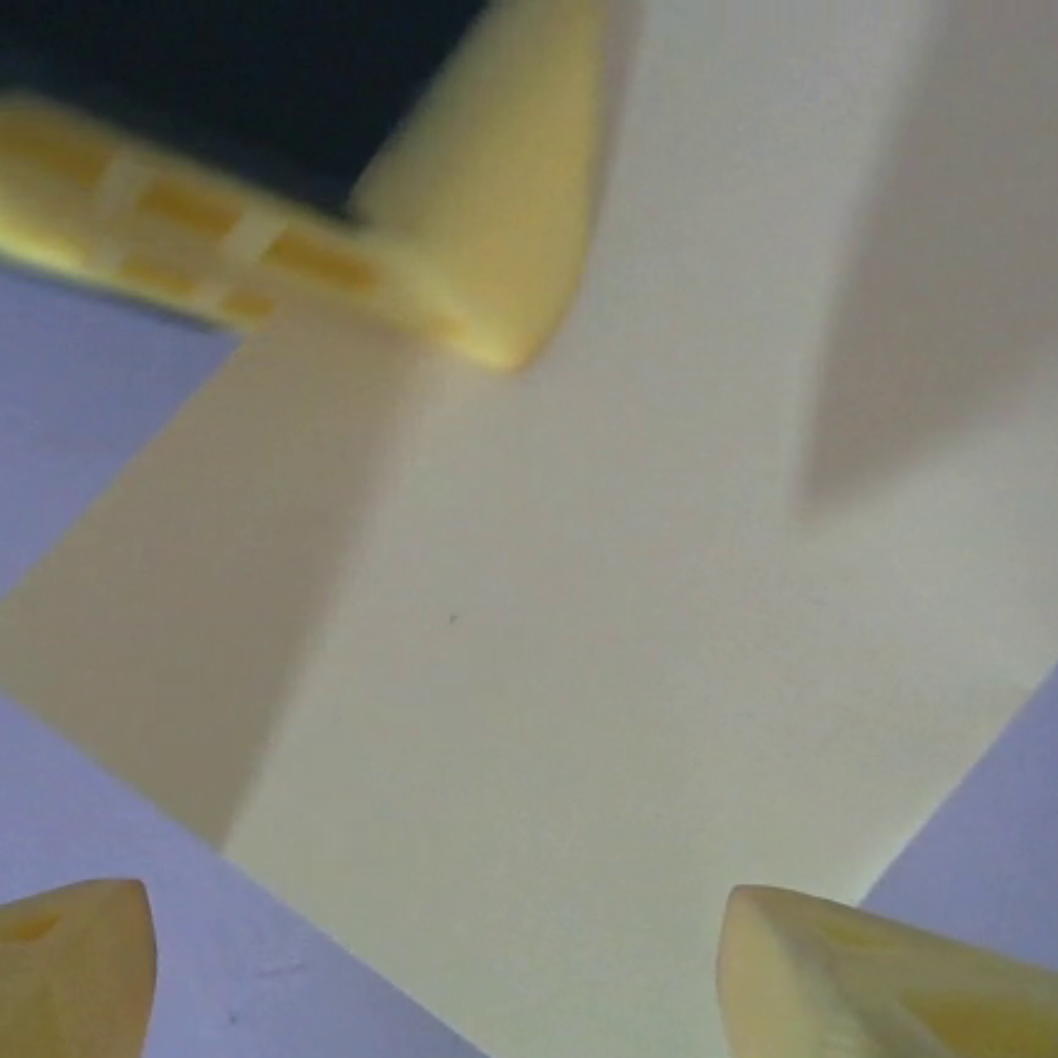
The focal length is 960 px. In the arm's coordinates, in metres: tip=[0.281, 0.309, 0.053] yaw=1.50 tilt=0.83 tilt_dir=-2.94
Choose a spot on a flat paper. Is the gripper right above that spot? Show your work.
Flat paper: pixel (626, 614)
Spot straight below the gripper: (518, 925)
Offset right in the image ≈ 0.017 m
Offset up in the image ≈ 0.042 m
Image right, in the arm's axes = (cos(yaw), sin(yaw)) = (cos(1.50), sin(1.50)) = (0.071, 0.997)
Image up, in the arm's axes = (-sin(yaw), cos(yaw)) = (-0.997, 0.071)
Move = offset right × image right + offset up × image up = 0.017 × (0.071, 0.997) + 0.042 × (-0.997, 0.071) = (-0.041, 0.020) m
Goal = tip + move = (0.281, 0.309) + (-0.041, 0.020) = (0.240, 0.329) m
Length of the move = √((-0.041)² + 0.020²) = 0.046 m
Lined up (within 0.02 m)? 0.046 ≥ 0.02, so no
